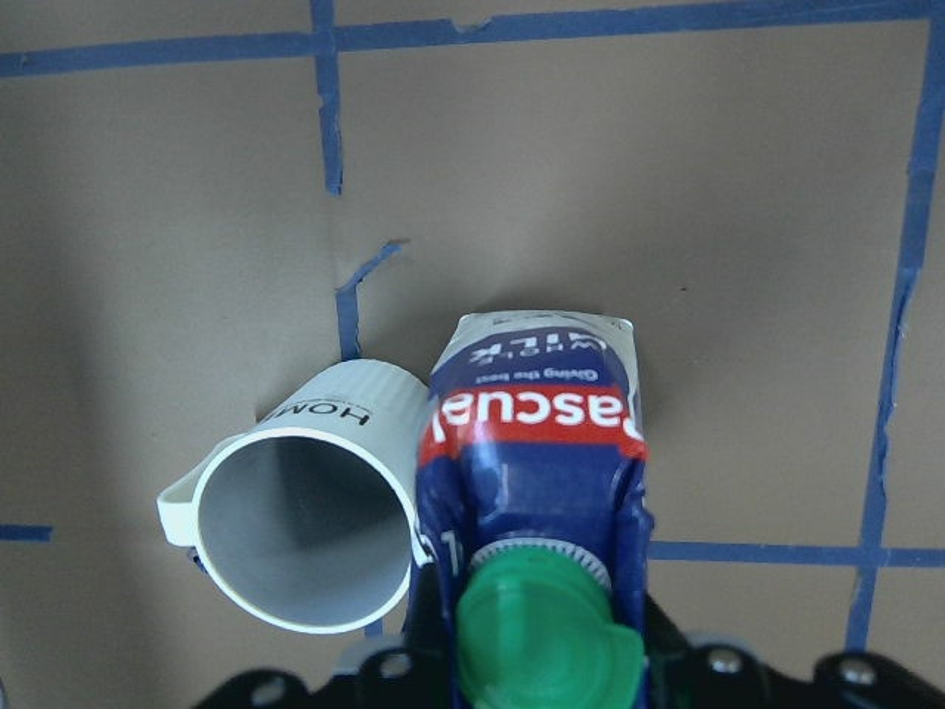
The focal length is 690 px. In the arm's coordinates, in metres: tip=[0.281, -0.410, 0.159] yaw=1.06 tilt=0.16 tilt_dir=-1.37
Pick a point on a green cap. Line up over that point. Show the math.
Green cap: at (542, 643)
Spot straight below the gripper: (542, 403)
Error right in the picture: about 0.005 m
Error up in the picture: about 0.016 m (measured parallel to the ground, though from here the point appears below the landing spot)
Picture right, in the arm's axes = (cos(yaw), sin(yaw)) = (cos(1.06), sin(1.06)) = (0.489, 0.872)
Picture up, in the arm's axes = (-sin(yaw), cos(yaw)) = (-0.872, 0.489)
Move = error right * picture right + error up * picture up = 0.005 * (0.489, 0.872) + 0.016 * (-0.872, 0.489) = (-0.012, 0.012) m
Target = tip + move = (0.281, -0.410) + (-0.012, 0.012) = (0.269, -0.398) m
Distance to move = sqrt((-0.012)^2 + 0.012^2) = 0.017 m
Lined up before moving (within 0.02 m)? 0.017 < 0.02, so yes
